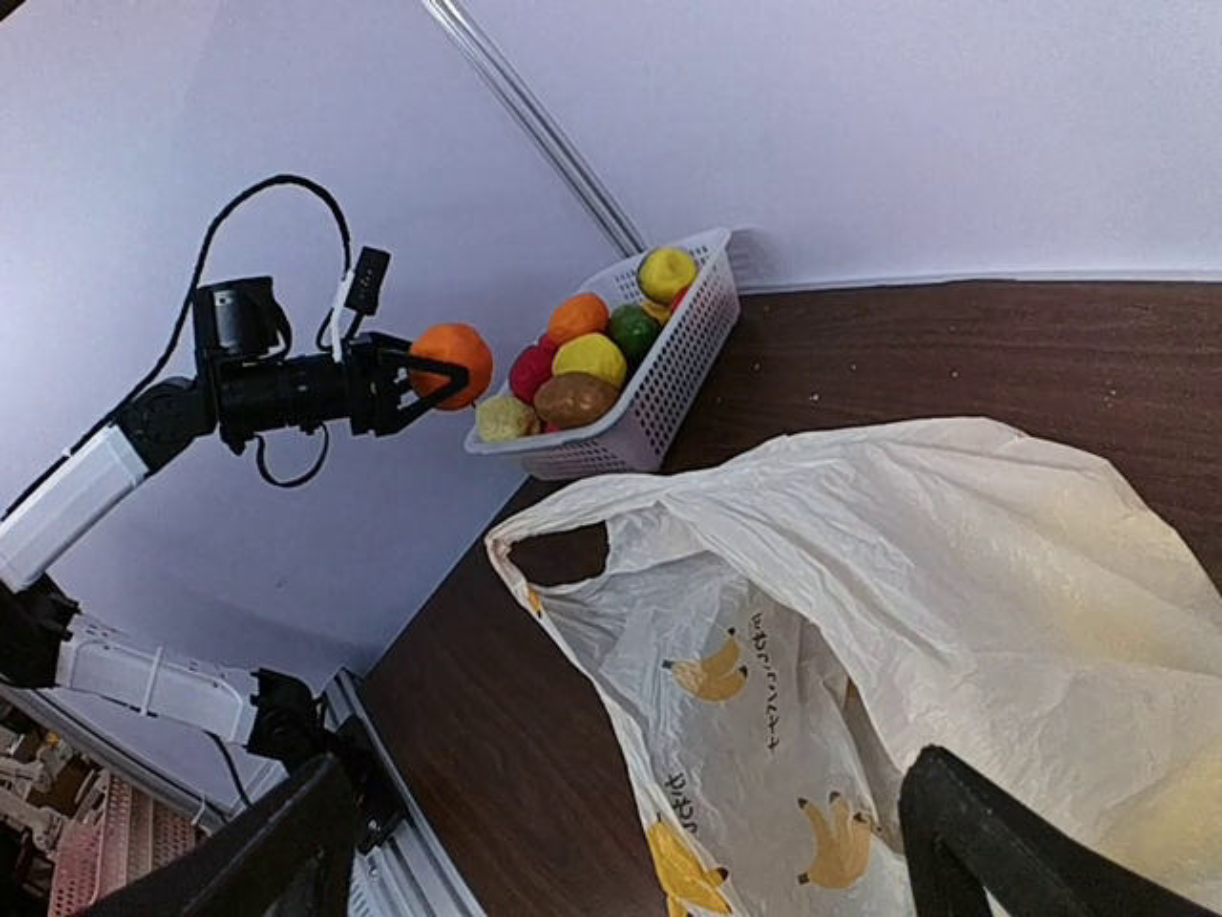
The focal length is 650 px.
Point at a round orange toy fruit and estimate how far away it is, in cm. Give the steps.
Pixel: (583, 314)
Edge pixels: (548, 327), (606, 307)
Span in pixels = √((606 - 548)² + (327 - 307)²) = 61 px
True span ≈ 6.8 cm
Distance from the camera = focal length · true span / span in pixels = 650 · 6.8 / 61 = 72.5 cm
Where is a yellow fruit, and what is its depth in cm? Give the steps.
Pixel: (592, 354)
Edge pixels: (557, 350), (627, 365)
Span in pixels = √((627 - 557)² + (365 - 350)²) = 72 px
True span ≈ 7.4 cm
Distance from the camera = focal length · true span / span in pixels = 650 · 7.4 / 72 = 66.8 cm
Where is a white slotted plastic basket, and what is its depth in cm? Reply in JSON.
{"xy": [631, 438], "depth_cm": 62.5}
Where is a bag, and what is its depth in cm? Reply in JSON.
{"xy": [825, 606], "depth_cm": 21.2}
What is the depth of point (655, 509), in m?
0.353
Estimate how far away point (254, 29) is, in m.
0.596
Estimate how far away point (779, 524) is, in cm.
27.2
